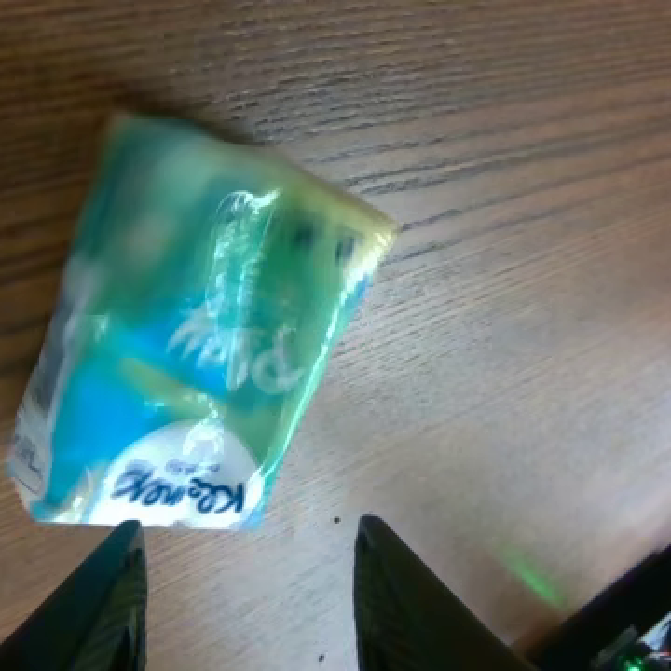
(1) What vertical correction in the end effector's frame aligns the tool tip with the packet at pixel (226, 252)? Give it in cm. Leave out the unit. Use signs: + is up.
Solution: 4.4
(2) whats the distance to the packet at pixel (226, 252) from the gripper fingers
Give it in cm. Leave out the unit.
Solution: 4.7
